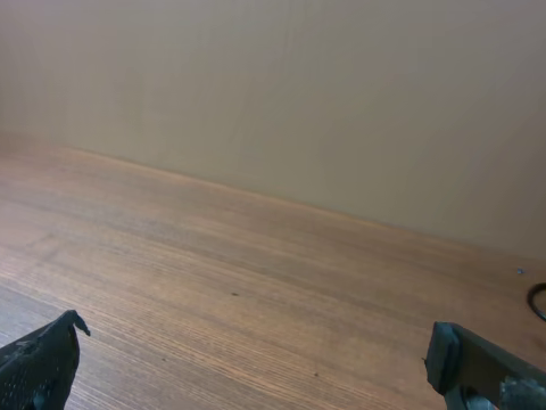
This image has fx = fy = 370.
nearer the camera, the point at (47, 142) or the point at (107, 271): The point at (107, 271).
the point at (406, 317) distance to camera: 41.0 cm.
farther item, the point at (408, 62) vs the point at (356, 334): The point at (408, 62).
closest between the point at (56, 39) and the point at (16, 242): The point at (16, 242).
